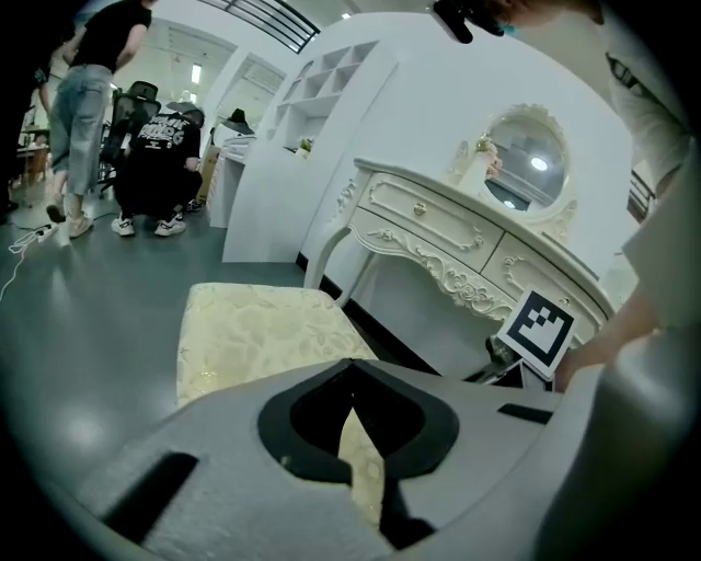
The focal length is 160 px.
Relative to the surface at [222, 375], how far back does the surface at [265, 253] sit? Tell me briefly. -> By about 97.8 cm.
Relative to the surface at [464, 192], how far back does the surface at [222, 241] sit? Tell me briefly. -> By about 75.6 cm.
Relative to the surface at [271, 294], how far back does the surface at [496, 272] sit? Tell me briefly. -> By about 7.1 cm.
Which object has the greater depth, the white ornate dressing table @ [460, 236] or the surface at [256, 338]? Tell me briefly. -> The white ornate dressing table @ [460, 236] is deeper.
Distance between the surface at [222, 375] and the white ornate dressing table @ [460, 236] please
Tell me briefly. -> Straight line: 48.7 cm.
How far would I have to move to get from the surface at [222, 241] to the surface at [256, 338] in a straight line? Tell me briefly. -> Estimated: 131.2 cm.
